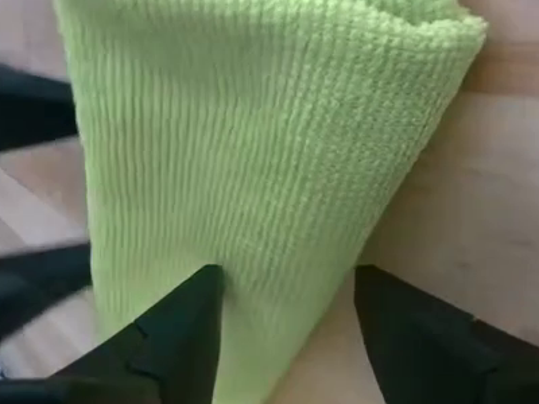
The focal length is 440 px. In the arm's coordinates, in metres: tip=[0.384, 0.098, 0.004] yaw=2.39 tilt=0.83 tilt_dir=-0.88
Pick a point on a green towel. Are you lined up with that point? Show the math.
Green towel: pixel (267, 77)
Where the gripper would land if lowered vertically: (302, 283)
Error right in the picture ≈ -0.005 m
Error up in the picture ≈ 0.049 m
Picture right, in the arm's axes = (cos(yaw), sin(yaw)) = (cos(2.39), sin(2.39)) = (-0.731, 0.683)
Picture up, in the arm's axes = (-sin(yaw), cos(yaw)) = (-0.683, -0.731)
Move = error right * picture right + error up * picture up = -0.005 * (-0.731, 0.683) + 0.049 * (-0.683, -0.731) = (-0.030, -0.039) m
Target = tip + move = (0.384, 0.098) + (-0.030, -0.039) = (0.354, 0.059) m
Distance to move = sqrt((-0.030)^2 + (-0.039)^2) = 0.049 m
Lined up (within 0.02 m)? 0.049 >= 0.02, so no
